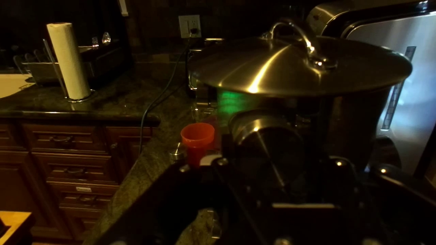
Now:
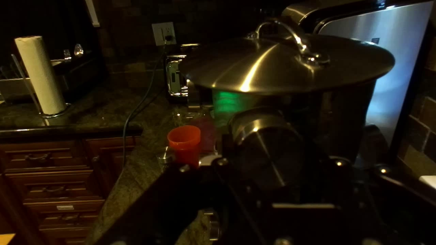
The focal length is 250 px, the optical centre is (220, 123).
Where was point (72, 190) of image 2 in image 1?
[90, 173]
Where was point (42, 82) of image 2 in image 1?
[69, 68]
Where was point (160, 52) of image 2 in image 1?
[184, 45]
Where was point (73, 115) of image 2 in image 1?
[96, 102]
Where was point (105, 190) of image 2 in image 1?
[120, 176]
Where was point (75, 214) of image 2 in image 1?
[92, 196]
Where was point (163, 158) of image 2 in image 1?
[175, 154]
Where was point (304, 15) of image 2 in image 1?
[333, 16]
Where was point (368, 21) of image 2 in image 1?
[404, 27]
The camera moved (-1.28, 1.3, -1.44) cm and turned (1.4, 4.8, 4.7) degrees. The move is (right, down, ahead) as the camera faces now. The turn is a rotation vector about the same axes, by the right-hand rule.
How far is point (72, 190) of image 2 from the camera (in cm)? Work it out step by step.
Match in image 1: (90, 173)
Lens distortion: small
Corrected for the turn = (90, 173) rotated by (-1.4, -4.8, -4.7) degrees = (66, 194)
Parallax in x = 66 - 72 = -6 px, too small to triangulate
Depth by eye ≈ 105.6 cm
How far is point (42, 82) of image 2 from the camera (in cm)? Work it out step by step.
Match in image 1: (69, 68)
Lens distortion: small
Corrected for the turn = (69, 68) rotated by (-1.4, -4.8, -4.7) degrees = (36, 85)
Parallax in x = 36 - 42 = -6 px, too small to triangulate
Depth by eye ≈ 92.9 cm
